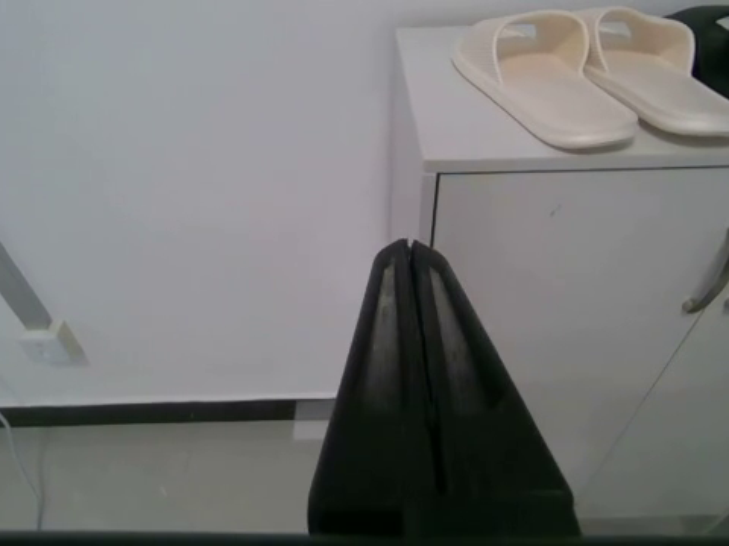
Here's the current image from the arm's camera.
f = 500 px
**Question:** Checking: how far is the spot at pixel 706,32 from my camera right now (cm)?
**Answer:** 33.9

**Question:** From the camera's viewpoint, is the cabinet located at 568,244 closer in than the spot at pixel 28,480? (Y/N)
**Answer:** Y

**Question:** distance camera the spot at pixel 471,243
Answer in cm.
**Answer:** 30.3

**Question:** Along the camera's viewing axis, how much farther is the spot at pixel 621,507 than the spot at pixel 508,270 (cm)?
**Answer:** 32.2

**Question:** In terms of distance to the camera, which is greater: the spot at pixel 284,200 or the spot at pixel 52,505?
**Answer:** spot at pixel 52,505

